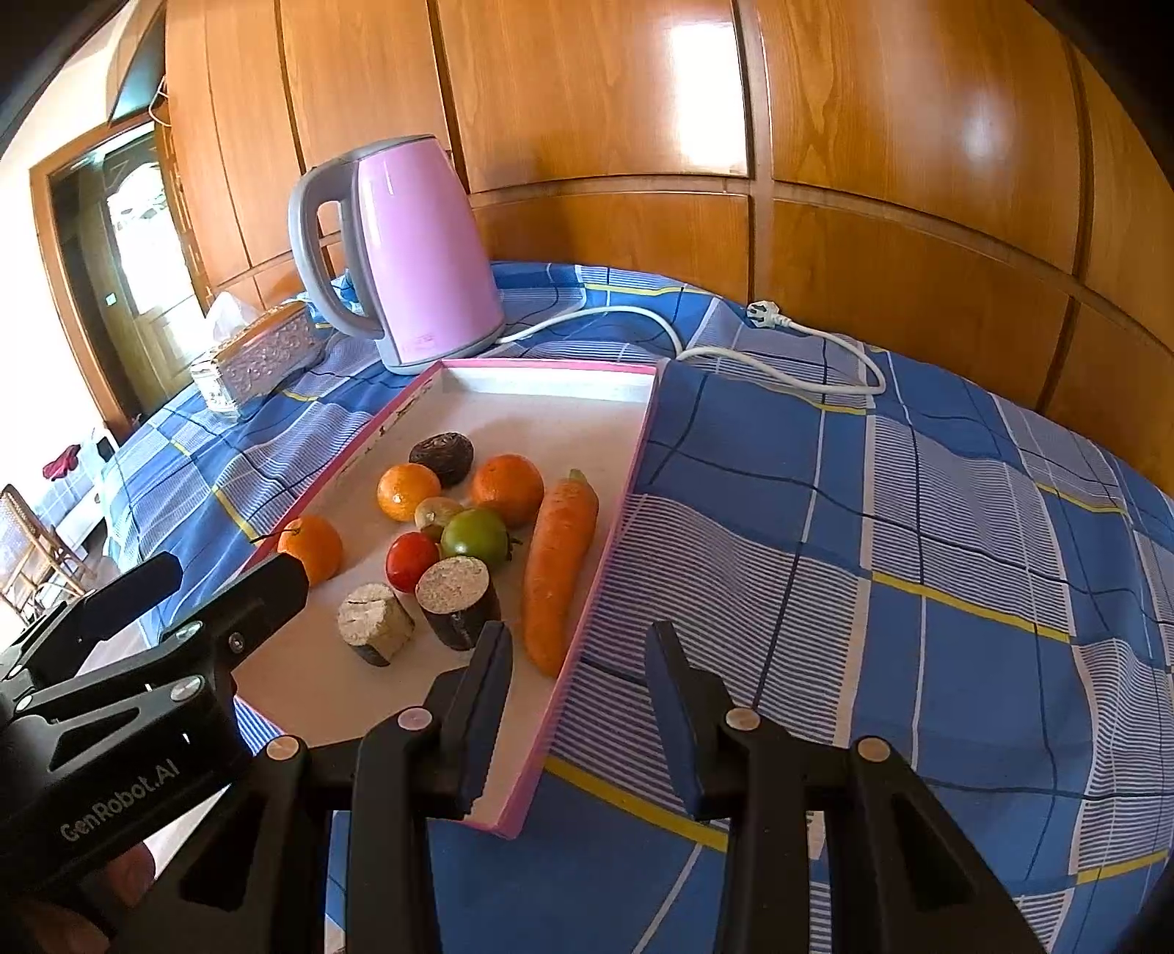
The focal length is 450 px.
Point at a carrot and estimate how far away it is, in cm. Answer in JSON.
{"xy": [560, 555], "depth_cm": 20.2}
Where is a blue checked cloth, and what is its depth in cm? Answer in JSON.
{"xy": [918, 514], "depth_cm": 22.9}
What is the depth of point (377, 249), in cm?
33.2
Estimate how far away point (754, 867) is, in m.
0.043
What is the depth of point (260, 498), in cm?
29.5
